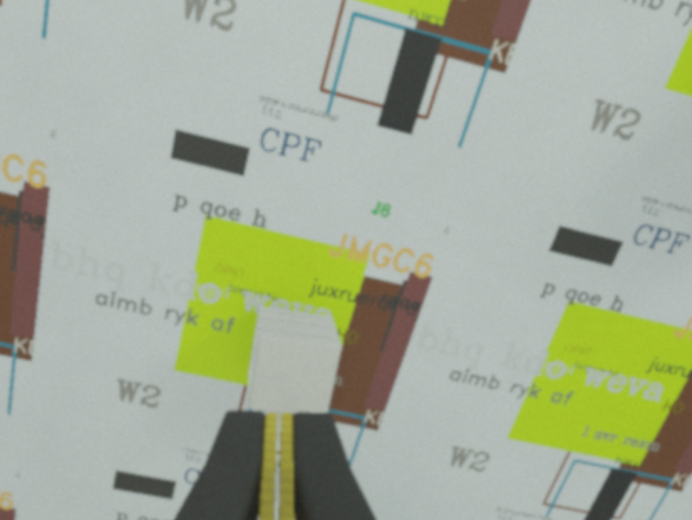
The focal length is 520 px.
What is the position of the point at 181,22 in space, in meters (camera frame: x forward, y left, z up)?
(0.233, 0.075, 0.106)

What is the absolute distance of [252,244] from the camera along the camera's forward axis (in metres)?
0.264

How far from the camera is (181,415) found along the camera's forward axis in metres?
0.284

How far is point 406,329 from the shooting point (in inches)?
11.44

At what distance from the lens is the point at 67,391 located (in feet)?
0.885

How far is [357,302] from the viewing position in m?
0.282

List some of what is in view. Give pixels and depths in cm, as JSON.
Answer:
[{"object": "block", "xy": [292, 361], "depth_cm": 24.2}]

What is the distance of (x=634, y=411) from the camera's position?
1.072 ft

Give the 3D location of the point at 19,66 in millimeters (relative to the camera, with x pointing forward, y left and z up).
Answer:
(225, 149, 88)

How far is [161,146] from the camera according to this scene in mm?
245

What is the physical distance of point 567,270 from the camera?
295mm
